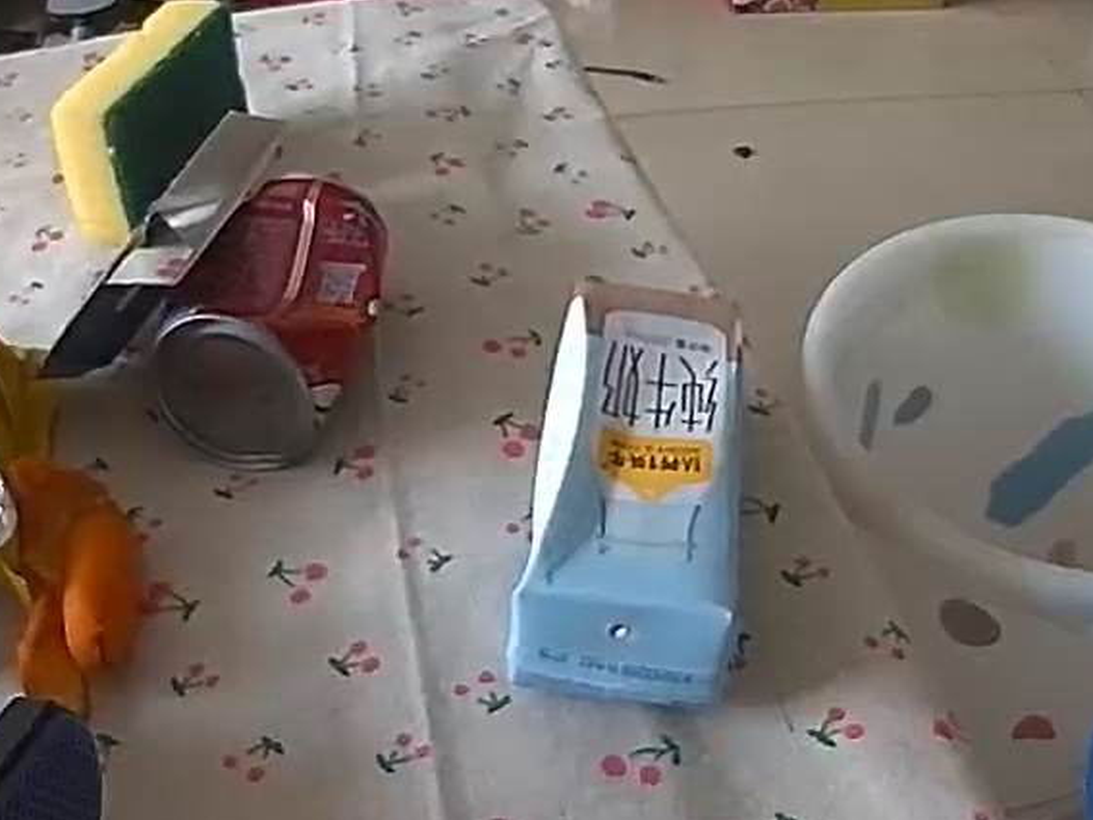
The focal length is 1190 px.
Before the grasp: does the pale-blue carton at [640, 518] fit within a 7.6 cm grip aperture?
Yes.
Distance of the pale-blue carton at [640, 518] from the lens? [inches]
10.5 in.
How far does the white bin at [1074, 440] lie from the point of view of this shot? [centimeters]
49.2 cm.
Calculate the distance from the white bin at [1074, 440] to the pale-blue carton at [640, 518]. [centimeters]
30.1 cm.
